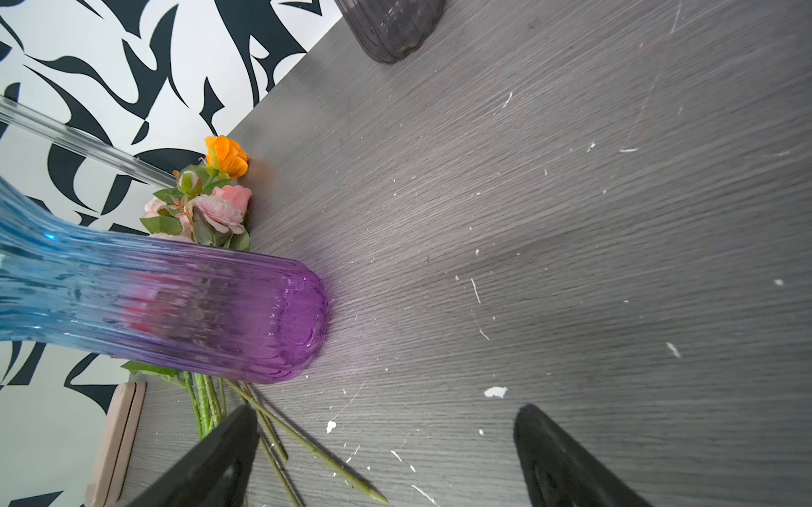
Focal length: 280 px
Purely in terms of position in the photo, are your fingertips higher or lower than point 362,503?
Higher.
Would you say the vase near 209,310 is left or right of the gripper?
Left.
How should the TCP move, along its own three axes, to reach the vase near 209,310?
Left: 127 millimeters, then down: 37 millimeters, then forward: 105 millimeters.
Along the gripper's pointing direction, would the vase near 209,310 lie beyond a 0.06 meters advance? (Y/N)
Y.
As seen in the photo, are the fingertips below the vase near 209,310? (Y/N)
Y.
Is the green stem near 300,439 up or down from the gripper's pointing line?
Down.
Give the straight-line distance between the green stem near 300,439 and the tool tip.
189 millimeters.
